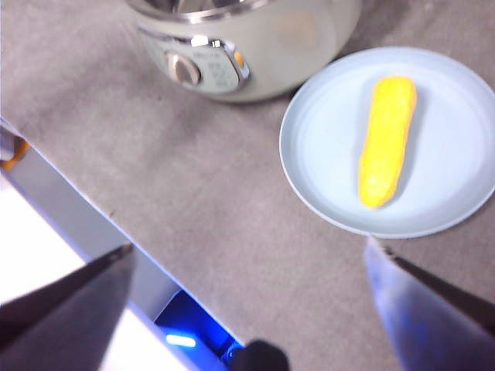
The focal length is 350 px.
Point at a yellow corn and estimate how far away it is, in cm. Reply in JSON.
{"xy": [386, 139], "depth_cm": 31.4}
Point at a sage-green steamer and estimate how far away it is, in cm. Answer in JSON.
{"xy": [309, 46], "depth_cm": 33.6}
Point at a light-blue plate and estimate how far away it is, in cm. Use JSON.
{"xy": [325, 148], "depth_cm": 36.0}
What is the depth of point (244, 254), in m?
0.34
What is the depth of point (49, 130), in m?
0.48
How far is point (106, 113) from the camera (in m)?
0.46
